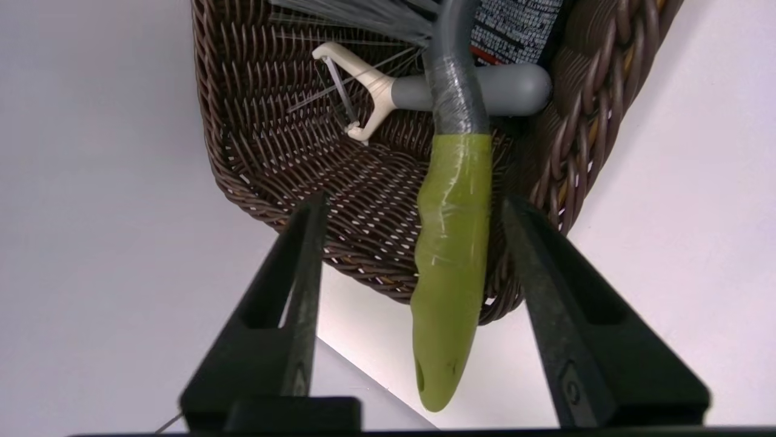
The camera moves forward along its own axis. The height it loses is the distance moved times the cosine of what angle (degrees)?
approximately 43 degrees

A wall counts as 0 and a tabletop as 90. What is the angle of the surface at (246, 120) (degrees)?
approximately 9 degrees

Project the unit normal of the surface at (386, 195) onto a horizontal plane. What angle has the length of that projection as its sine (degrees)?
approximately 78 degrees

